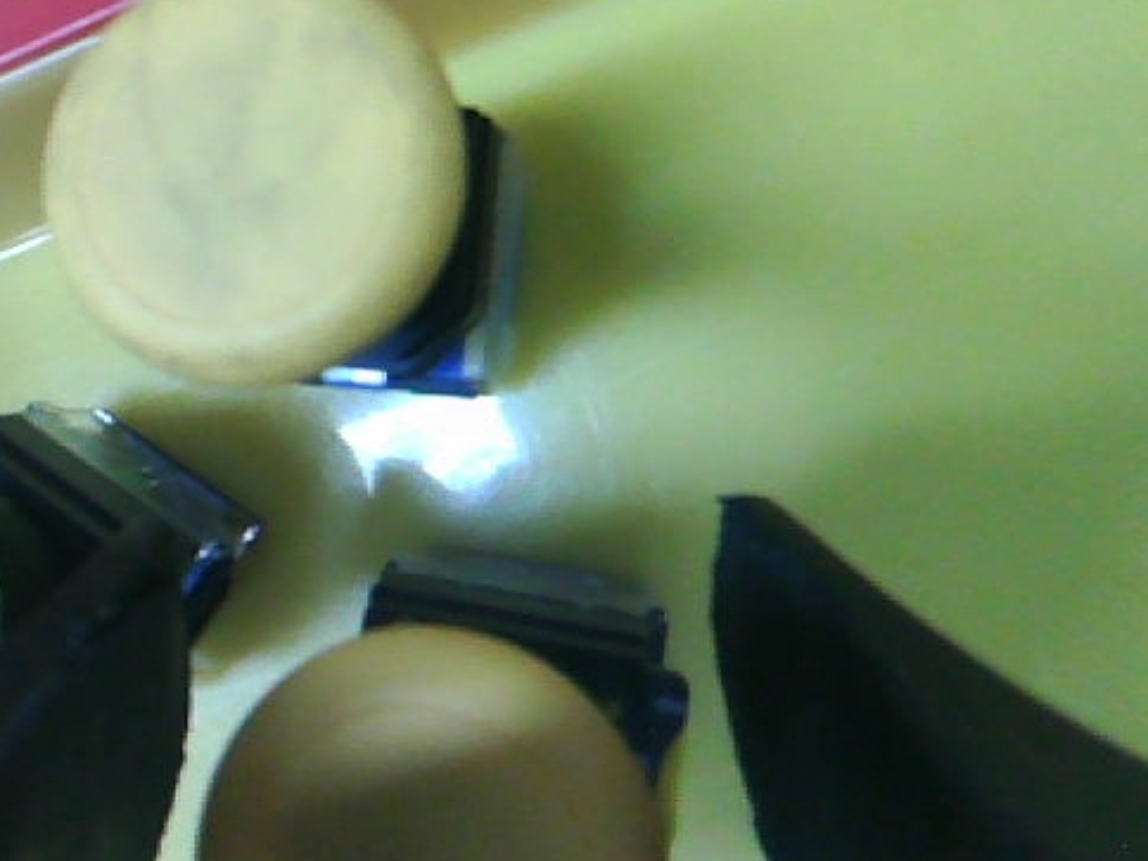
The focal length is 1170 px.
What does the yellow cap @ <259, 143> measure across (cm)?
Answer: 3.7cm
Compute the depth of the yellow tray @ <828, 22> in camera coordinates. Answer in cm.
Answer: 17.1cm
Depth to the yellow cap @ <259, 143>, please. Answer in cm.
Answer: 9.8cm
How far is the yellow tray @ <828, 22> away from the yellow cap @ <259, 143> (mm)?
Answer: 106mm
